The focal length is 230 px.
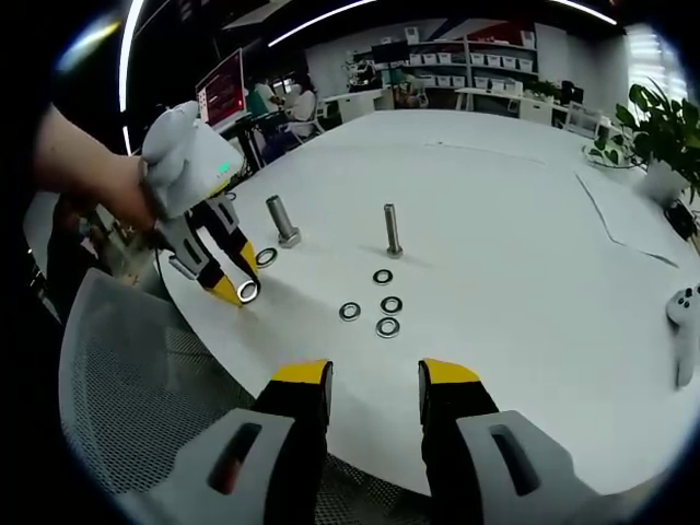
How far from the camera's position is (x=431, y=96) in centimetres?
391.7

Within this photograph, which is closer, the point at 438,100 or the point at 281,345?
the point at 281,345

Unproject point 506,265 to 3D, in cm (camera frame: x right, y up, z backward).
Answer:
(14.6, -0.5, -20.6)

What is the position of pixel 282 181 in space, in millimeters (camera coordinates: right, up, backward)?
(-191, 184, -488)

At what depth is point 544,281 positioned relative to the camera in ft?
0.592

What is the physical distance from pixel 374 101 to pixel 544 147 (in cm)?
389.1

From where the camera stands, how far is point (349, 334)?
0.189m

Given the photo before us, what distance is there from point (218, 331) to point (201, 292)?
9.2 centimetres

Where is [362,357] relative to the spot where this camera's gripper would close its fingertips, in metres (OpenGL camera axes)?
(-0.013, -0.021, -0.044)

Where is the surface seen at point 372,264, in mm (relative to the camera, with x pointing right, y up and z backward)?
(8, -4, -244)

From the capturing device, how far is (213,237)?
0.692 ft

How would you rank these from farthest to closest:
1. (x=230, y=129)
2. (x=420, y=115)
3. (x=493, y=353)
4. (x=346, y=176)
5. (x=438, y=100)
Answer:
(x=438, y=100) → (x=420, y=115) → (x=230, y=129) → (x=346, y=176) → (x=493, y=353)

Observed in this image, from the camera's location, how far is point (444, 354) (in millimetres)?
159

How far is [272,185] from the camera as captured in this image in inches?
19.06

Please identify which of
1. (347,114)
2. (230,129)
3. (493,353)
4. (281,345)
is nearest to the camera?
(493,353)

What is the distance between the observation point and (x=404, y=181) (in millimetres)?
370

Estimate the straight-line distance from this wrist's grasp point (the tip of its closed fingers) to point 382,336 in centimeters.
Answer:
5.5

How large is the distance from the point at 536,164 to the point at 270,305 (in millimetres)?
553

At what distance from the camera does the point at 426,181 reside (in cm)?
35.9

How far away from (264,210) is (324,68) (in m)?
4.930

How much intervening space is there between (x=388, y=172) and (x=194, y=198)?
13.74 inches

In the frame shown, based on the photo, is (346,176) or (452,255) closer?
(452,255)

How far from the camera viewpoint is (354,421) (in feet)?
0.441

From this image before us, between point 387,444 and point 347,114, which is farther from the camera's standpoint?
point 347,114

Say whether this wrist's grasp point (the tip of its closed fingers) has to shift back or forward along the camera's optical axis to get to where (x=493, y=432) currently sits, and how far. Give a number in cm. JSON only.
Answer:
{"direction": "back", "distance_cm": 7.7}

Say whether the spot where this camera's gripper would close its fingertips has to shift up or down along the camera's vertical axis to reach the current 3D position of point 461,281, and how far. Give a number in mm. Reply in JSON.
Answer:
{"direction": "up", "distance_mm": 36}

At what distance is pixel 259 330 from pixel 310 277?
80 millimetres
